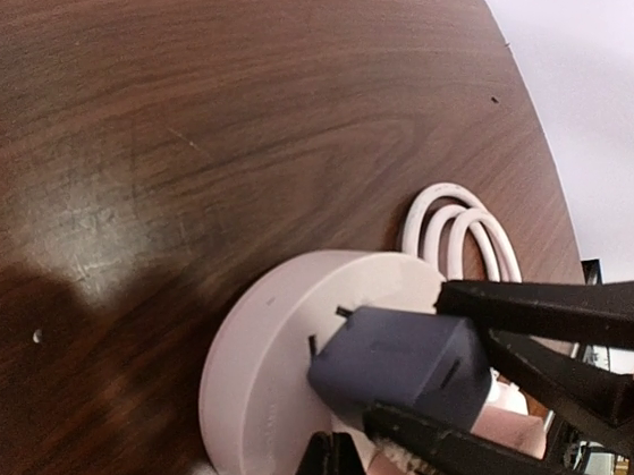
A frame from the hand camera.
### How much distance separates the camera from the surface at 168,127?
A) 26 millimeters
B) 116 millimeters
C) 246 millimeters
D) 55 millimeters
B

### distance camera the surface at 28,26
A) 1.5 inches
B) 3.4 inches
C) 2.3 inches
B

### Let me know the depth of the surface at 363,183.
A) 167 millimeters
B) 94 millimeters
A

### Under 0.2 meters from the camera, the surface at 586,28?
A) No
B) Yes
A

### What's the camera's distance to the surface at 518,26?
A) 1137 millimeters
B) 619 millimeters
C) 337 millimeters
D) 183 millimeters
C

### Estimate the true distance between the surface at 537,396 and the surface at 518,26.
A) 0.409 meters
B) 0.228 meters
A

